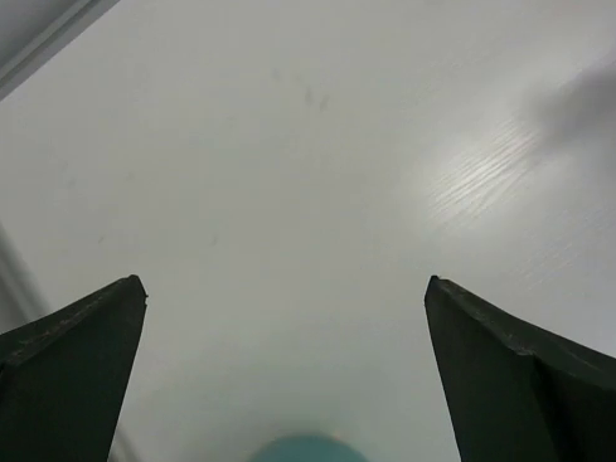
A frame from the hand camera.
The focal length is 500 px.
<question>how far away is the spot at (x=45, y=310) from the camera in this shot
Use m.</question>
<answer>~0.511 m.</answer>
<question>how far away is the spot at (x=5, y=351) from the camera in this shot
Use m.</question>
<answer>~0.090 m.</answer>
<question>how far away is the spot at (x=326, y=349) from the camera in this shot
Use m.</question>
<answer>~0.464 m.</answer>
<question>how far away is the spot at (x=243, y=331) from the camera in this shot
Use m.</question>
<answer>~0.477 m.</answer>
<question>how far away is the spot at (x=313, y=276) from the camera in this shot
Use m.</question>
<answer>~0.471 m.</answer>
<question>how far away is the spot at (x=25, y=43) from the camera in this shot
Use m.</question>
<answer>~0.538 m.</answer>
